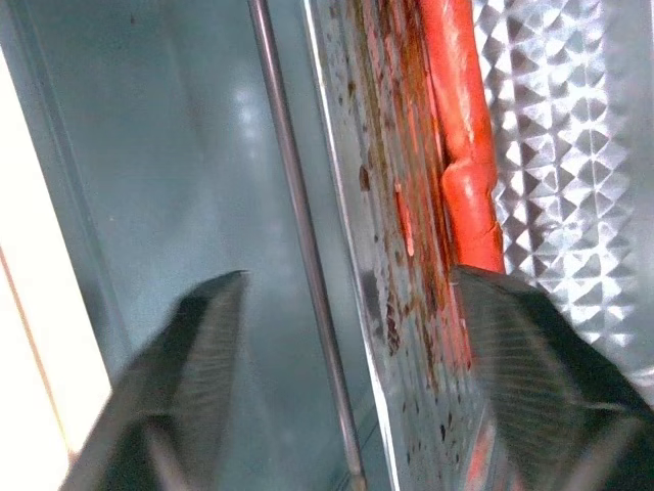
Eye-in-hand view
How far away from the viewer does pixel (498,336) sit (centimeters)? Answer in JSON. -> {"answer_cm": 7.9}
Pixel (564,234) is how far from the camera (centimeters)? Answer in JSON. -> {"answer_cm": 18.6}
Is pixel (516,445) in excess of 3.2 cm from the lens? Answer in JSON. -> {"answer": true}
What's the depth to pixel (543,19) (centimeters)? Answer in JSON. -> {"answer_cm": 17.3}
